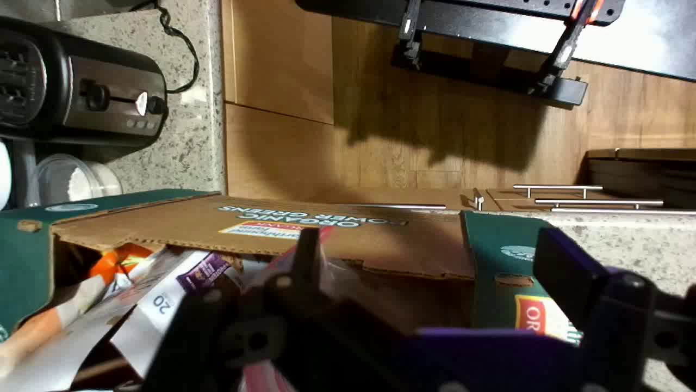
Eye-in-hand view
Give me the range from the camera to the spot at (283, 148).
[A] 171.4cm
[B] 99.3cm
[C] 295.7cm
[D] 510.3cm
[B]
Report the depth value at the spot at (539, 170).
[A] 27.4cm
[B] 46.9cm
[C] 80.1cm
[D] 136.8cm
[D]
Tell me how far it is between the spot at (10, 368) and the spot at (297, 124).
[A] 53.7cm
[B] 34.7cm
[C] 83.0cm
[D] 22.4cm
[C]
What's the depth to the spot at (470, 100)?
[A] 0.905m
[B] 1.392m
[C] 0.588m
[B]
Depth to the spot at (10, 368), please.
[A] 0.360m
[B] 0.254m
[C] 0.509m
[A]
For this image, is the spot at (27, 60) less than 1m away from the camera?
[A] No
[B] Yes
[B]
